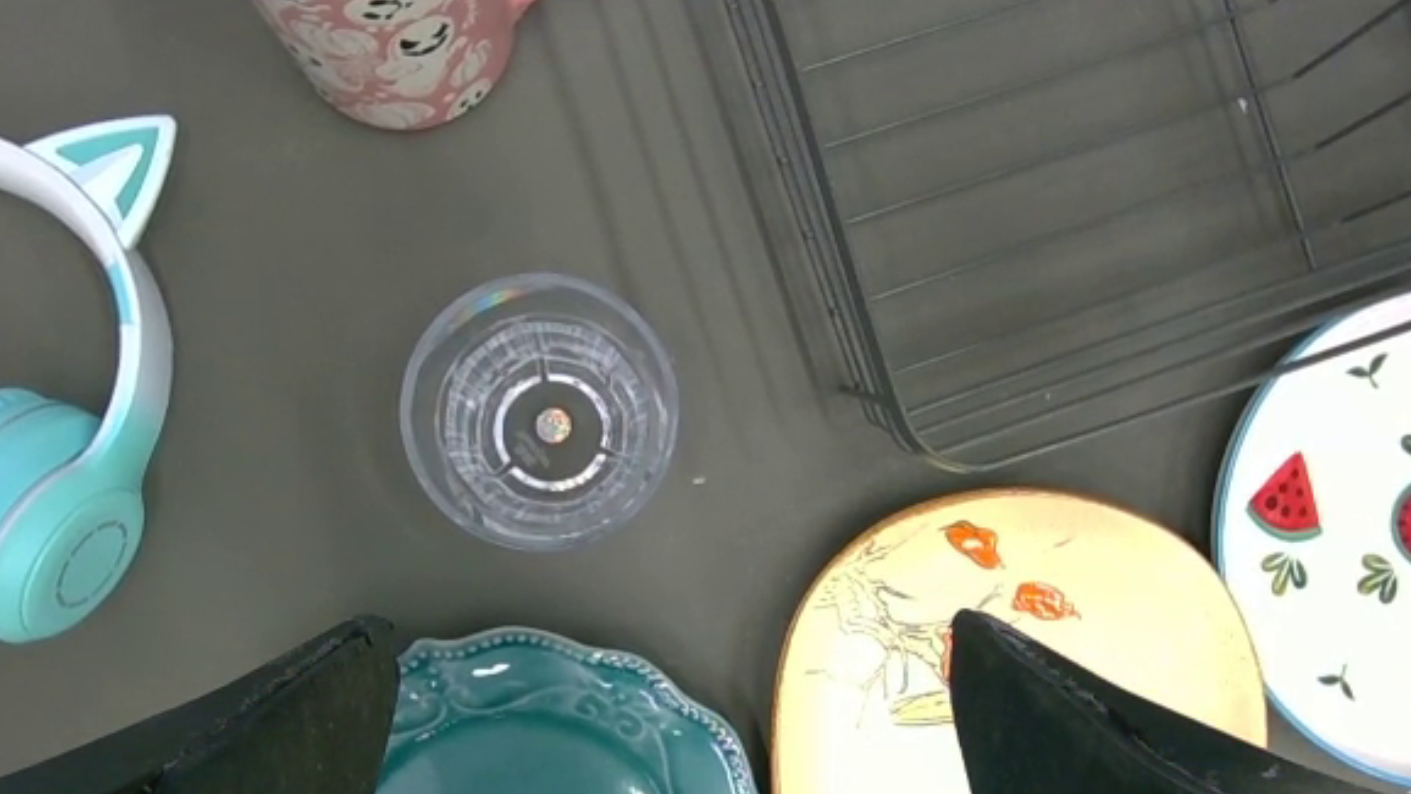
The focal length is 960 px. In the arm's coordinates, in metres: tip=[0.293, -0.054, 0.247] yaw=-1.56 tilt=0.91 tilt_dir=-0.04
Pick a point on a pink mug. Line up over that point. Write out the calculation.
Pink mug: at (396, 18)
Spot straight below the gripper: (636, 587)
Offset right in the picture ≈ -0.074 m
Offset up in the picture ≈ 0.172 m
Picture right, in the arm's axes = (cos(yaw), sin(yaw)) = (cos(-1.56), sin(-1.56)) = (0.011, -1.000)
Picture up, in the arm's axes = (-sin(yaw), cos(yaw)) = (1.000, 0.011)
Move = offset right × picture right + offset up × picture up = -0.074 × (0.011, -1.000) + 0.172 × (1.000, 0.011) = (0.171, 0.076) m
New position = tip + move = (0.293, -0.054) + (0.171, 0.076) = (0.464, 0.022) m
Distance to move = √(0.171² + 0.076²) = 0.187 m
Already lined up (within 0.02 m)? 0.187 ≥ 0.02, so no
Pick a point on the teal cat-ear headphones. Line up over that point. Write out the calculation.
Teal cat-ear headphones: at (6, 519)
Spot straight below the gripper: (636, 587)
Offset right in the picture ≈ -0.199 m
Offset up in the picture ≈ 0.023 m
Picture right, in the arm's axes = (cos(yaw), sin(yaw)) = (cos(-1.56), sin(-1.56)) = (0.011, -1.000)
Picture up, in the arm's axes = (-sin(yaw), cos(yaw)) = (1.000, 0.011)
Move = offset right × picture right + offset up × picture up = -0.199 × (0.011, -1.000) + 0.023 × (1.000, 0.011) = (0.021, 0.199) m
New position = tip + move = (0.293, -0.054) + (0.021, 0.199) = (0.314, 0.145) m
Distance to move = √(0.021² + 0.199²) = 0.200 m
Already lined up (within 0.02 m)? 0.200 ≥ 0.02, so no
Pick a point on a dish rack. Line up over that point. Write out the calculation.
Dish rack: at (1092, 164)
Spot straight below the gripper: (636, 587)
Offset right in the picture ≈ 0.186 m
Offset up in the picture ≈ 0.173 m
Picture right, in the arm's axes = (cos(yaw), sin(yaw)) = (cos(-1.56), sin(-1.56)) = (0.011, -1.000)
Picture up, in the arm's axes = (-sin(yaw), cos(yaw)) = (1.000, 0.011)
Move = offset right × picture right + offset up × picture up = 0.186 × (0.011, -1.000) + 0.173 × (1.000, 0.011) = (0.175, -0.184) m
New position = tip + move = (0.293, -0.054) + (0.175, -0.184) = (0.468, -0.238) m
Distance to move = √(0.175² + (-0.184)²) = 0.254 m
Already lined up (within 0.02 m)? 0.254 ≥ 0.02, so no
